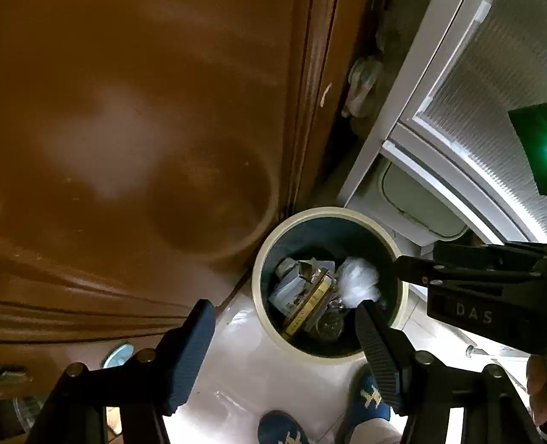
Which is farther out, pixel column 422, row 140 or pixel column 322, row 257?

Pixel column 322, row 257.

How much farther from the camera is pixel column 326, row 36 than pixel column 202, row 103 (inches)?

Roughly 1.4 inches.

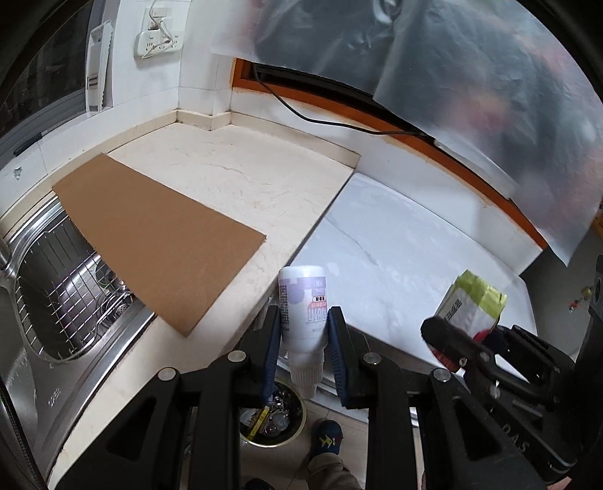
Which is farther out, pixel column 236, row 276 or pixel column 372, row 388?

Pixel column 236, row 276.

How much farther from the camera is pixel column 458, row 134 than pixel column 319, row 377 (inches)?

Roughly 8.0 inches.

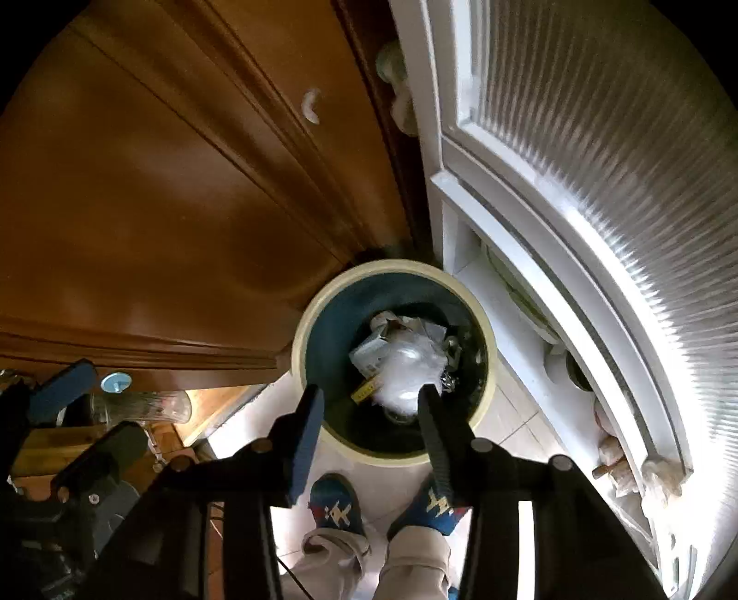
Which is farther out, pixel column 424, row 87 or pixel column 417, row 312?

Pixel column 417, row 312.

How much farther from the camera is pixel column 375, row 477 than pixel column 473, row 289 (inches)?

Roughly 3.3 inches.

